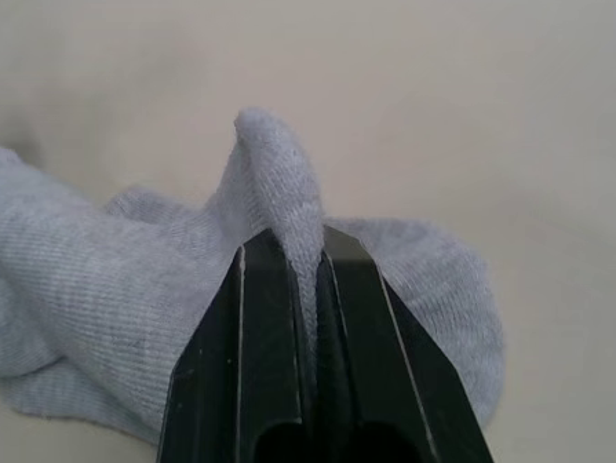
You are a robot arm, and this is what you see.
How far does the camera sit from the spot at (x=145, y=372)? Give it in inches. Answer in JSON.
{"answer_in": 3.9}
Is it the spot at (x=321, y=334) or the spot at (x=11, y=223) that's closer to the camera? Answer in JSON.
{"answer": "spot at (x=321, y=334)"}
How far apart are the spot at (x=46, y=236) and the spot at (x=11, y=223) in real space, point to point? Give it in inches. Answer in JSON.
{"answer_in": 0.6}
